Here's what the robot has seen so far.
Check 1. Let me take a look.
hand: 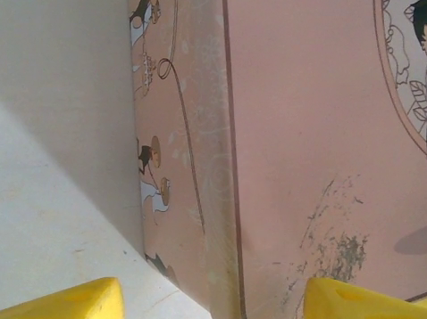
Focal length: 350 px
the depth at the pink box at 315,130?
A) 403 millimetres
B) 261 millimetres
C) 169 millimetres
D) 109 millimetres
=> D)
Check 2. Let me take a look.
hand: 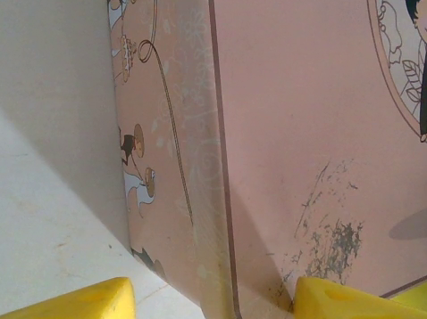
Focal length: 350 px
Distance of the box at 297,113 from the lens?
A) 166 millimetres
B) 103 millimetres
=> B)
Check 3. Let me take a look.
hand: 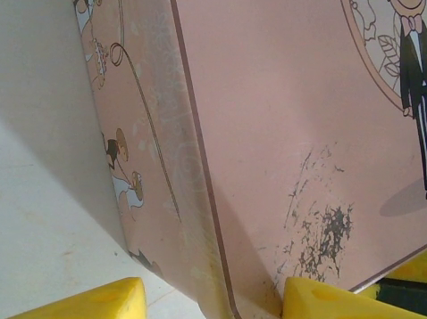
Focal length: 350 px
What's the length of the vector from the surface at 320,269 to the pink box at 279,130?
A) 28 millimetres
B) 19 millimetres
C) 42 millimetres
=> C)
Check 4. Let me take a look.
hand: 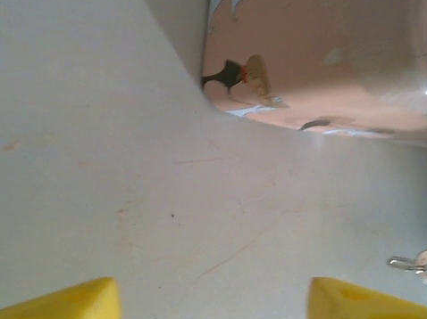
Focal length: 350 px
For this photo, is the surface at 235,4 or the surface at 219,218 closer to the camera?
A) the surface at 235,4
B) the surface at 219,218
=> A)
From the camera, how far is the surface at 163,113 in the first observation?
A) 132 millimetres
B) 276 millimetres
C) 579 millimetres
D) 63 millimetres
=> A)
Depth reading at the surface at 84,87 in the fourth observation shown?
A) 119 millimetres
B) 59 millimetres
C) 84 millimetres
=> A)
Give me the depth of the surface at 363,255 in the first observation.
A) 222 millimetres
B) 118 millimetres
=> B)
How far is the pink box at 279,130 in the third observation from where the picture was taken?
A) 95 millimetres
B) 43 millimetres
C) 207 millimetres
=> A)
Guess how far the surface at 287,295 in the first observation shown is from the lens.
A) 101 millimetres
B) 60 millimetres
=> A)
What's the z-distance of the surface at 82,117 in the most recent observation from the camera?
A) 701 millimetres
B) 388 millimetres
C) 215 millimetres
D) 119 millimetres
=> D)
